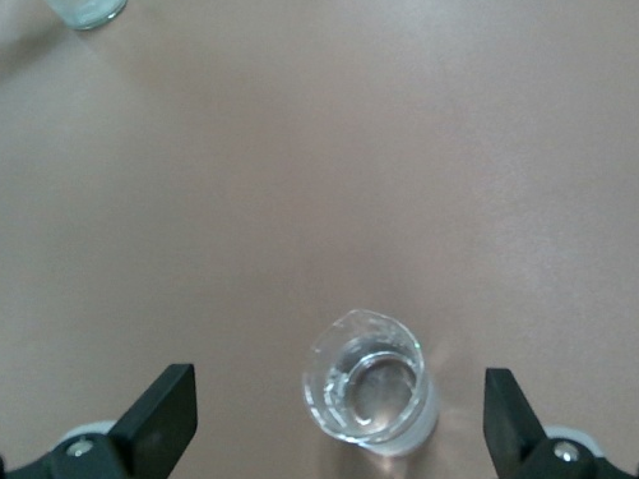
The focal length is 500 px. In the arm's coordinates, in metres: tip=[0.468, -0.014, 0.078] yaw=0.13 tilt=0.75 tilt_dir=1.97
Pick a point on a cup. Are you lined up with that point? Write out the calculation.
Cup: pixel (369, 394)
Where the gripper would land if lowered vertically: (396, 421)
Offset right in the image ≈ -0.012 m
Offset up in the image ≈ 0.013 m
Image right, in the arm's axes = (cos(yaw), sin(yaw)) = (cos(0.13), sin(0.13)) = (0.992, 0.130)
Image up, in the arm's axes = (-sin(yaw), cos(yaw)) = (-0.130, 0.992)
Move = offset right × image right + offset up × image up = -0.012 × (0.992, 0.130) + 0.013 × (-0.130, 0.992) = (-0.014, 0.011) m
Target = tip + move = (0.468, -0.014) + (-0.014, 0.011) = (0.454, -0.003) m
Distance to move = √((-0.014)² + 0.011²) = 0.018 m
Lined up (within 0.02 m)? 0.018 < 0.02, so yes
